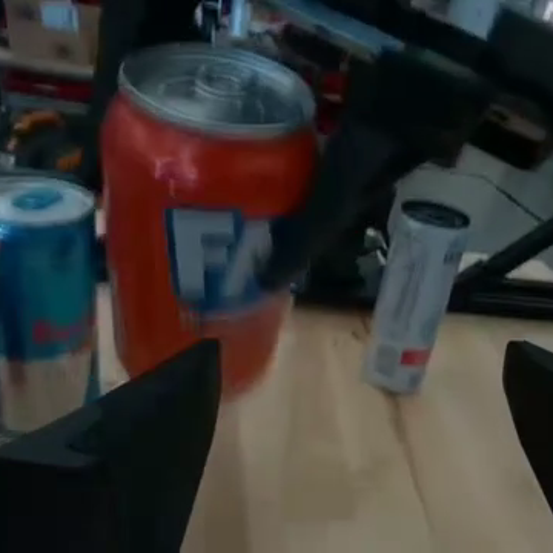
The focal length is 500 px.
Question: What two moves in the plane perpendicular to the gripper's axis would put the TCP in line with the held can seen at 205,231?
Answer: Left by 44 millimetres, up by 23 millimetres

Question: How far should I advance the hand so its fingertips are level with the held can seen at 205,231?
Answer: 32 millimetres

